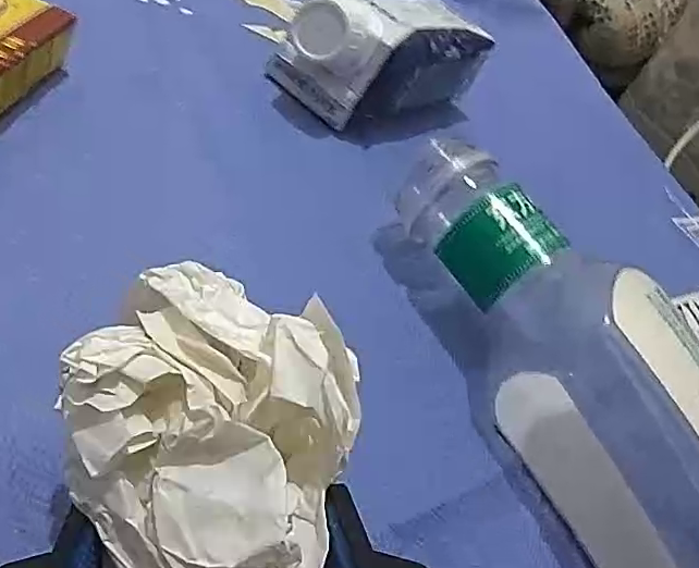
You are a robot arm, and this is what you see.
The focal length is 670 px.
Input: For this image, determine the depth of the spot at pixel 381,408. I need it in inches. Return JSON.
Output: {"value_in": 7.6}
Input: Estimate depth: the spot at pixel 309,391. I need it in inches. Return JSON.
Output: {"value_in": 3.9}
Input: Is the spot at pixel 689,89 in excess of 18 in from the lens? Return JSON.
Output: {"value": true}
Input: I need to know which of the spot at pixel 481,124 and the spot at pixel 162,233 is farther from the camera. Return JSON.
Output: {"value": "spot at pixel 481,124"}
